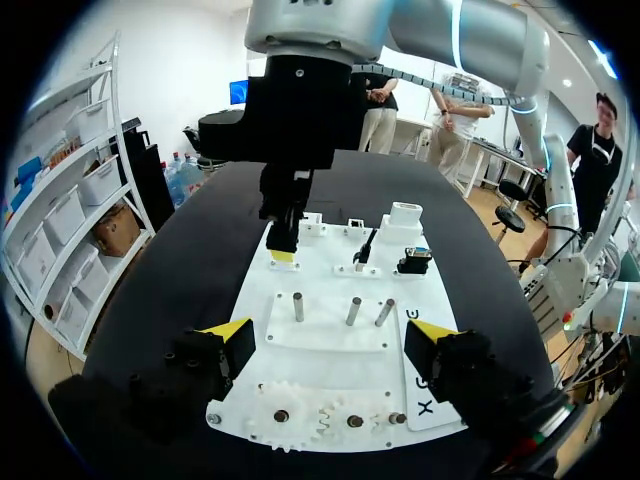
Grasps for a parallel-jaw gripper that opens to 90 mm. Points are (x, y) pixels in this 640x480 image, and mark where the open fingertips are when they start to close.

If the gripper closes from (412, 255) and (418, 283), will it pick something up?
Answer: Yes

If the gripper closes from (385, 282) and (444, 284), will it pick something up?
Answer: No

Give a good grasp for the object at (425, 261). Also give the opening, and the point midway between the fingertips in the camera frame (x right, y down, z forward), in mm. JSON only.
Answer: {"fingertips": [[393, 267], [430, 269]], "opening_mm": 52, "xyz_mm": [104, 30, 250]}

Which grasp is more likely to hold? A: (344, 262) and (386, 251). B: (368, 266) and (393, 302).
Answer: A

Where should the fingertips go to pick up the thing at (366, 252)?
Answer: [[358, 245], [375, 266]]

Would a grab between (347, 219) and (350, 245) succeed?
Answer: Yes

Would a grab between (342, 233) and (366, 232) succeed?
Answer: Yes

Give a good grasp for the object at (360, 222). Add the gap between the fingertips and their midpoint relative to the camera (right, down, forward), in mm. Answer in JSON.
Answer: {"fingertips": [[347, 219], [361, 246]], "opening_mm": 68, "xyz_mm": [37, -19, 317]}

